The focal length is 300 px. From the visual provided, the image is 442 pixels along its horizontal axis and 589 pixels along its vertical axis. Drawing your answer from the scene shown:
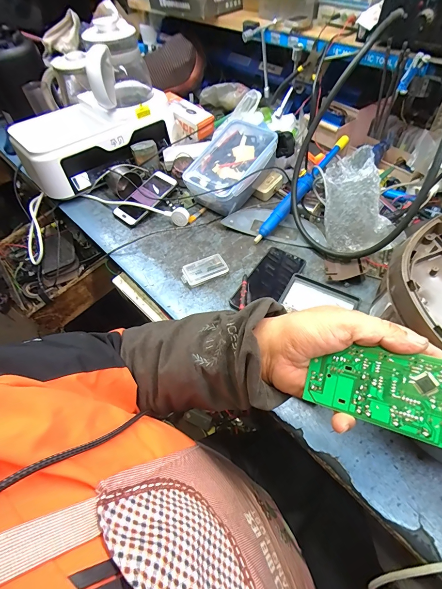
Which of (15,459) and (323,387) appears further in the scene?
(323,387)

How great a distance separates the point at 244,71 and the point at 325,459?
39.24 inches

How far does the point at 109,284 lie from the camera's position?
788 mm

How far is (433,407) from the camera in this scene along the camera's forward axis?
222mm

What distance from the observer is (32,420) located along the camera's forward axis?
0.633 ft

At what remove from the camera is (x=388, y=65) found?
0.534 m

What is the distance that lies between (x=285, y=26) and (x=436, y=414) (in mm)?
780

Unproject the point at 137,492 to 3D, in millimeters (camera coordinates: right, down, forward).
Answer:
(-59, 141, 211)

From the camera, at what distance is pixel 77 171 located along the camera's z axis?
26.89 inches

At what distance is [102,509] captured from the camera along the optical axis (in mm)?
185

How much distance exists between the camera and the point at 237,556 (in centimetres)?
22.3

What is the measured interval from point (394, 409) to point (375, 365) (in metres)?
0.034

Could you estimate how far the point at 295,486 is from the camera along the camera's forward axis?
0.487 meters

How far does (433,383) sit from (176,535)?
214mm

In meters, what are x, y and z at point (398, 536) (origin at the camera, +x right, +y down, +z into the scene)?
(0.205, 0.280, 0.342)

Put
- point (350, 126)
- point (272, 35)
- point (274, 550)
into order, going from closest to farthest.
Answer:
point (274, 550), point (272, 35), point (350, 126)

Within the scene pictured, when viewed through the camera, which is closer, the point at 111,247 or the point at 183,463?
the point at 183,463

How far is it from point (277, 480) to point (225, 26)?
3.420ft

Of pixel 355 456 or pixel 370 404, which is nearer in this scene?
pixel 370 404

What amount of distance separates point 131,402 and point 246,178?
49.1cm

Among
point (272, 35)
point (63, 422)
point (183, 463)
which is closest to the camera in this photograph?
point (63, 422)

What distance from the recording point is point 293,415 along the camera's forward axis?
0.416 meters

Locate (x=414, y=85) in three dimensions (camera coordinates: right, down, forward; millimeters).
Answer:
(462, -501, 709)
